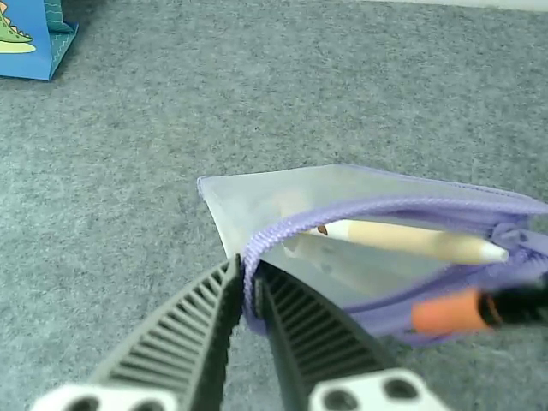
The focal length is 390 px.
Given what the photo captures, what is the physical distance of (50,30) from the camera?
0.36m

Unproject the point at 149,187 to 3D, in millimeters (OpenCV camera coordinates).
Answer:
(-100, -15, 315)

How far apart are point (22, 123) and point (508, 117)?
1.425 feet

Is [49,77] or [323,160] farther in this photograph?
[49,77]

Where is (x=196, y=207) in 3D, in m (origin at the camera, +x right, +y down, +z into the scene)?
(-0.061, 0.001, 0.308)

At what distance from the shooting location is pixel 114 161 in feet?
1.07

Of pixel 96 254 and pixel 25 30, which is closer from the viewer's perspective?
pixel 96 254

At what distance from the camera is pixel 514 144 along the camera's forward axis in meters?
0.34

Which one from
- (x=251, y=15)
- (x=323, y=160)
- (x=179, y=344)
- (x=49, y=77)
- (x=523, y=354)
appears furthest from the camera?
(x=251, y=15)

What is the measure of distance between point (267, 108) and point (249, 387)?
0.23m

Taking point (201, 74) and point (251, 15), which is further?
point (251, 15)

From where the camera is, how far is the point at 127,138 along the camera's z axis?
0.34 metres

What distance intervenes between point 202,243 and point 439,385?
0.19 metres

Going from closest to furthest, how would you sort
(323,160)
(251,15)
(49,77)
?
(323,160) < (49,77) < (251,15)

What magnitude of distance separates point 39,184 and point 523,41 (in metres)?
0.48

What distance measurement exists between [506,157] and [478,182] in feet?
0.13

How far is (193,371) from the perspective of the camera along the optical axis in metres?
0.08

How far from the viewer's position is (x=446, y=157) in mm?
333

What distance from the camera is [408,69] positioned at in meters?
0.38

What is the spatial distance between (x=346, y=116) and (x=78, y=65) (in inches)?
10.24

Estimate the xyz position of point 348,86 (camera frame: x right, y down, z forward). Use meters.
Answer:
(0.071, -0.113, 0.366)

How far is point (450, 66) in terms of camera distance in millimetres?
379

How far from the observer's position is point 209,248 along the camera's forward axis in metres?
0.29
